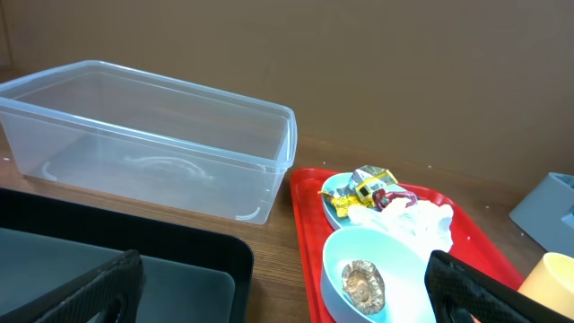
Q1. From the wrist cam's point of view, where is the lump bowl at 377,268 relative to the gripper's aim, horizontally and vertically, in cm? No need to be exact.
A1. right by 9 cm; down by 15 cm

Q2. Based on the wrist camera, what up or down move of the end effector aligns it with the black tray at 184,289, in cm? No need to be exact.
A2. down by 14 cm

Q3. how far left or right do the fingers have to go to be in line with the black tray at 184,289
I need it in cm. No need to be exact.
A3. left by 9 cm

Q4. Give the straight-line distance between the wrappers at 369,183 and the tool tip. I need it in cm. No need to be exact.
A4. approximately 34 cm

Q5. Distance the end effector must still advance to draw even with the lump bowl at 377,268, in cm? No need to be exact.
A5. approximately 14 cm

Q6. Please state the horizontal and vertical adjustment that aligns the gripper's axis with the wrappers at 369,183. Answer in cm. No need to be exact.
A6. right by 12 cm; down by 14 cm

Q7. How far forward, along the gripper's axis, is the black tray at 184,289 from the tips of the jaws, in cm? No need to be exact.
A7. approximately 11 cm

